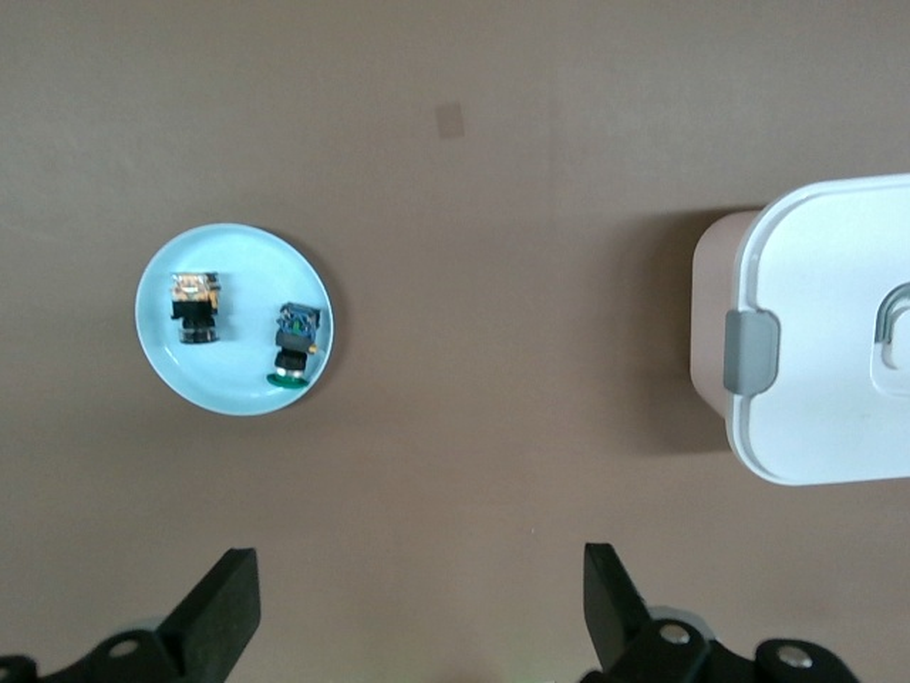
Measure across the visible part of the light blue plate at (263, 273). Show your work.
True size ~ 18.4 cm
Edges: (169, 385), (299, 254)
Size in pixels = sqrt((299 - 169)**2 + (385 - 254)**2) = 185 px
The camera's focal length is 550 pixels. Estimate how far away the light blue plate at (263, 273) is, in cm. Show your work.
Distance from the camera = focal length * true size / size in pixels = 550 * 18.4 / 185 = 54.7 cm
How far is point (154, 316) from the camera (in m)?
0.532
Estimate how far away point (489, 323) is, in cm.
55.3
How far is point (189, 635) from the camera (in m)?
0.114
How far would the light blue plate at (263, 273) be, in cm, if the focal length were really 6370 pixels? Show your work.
Distance from the camera = focal length * true size / size in pixels = 6370 * 18.4 / 185 = 633.6 cm
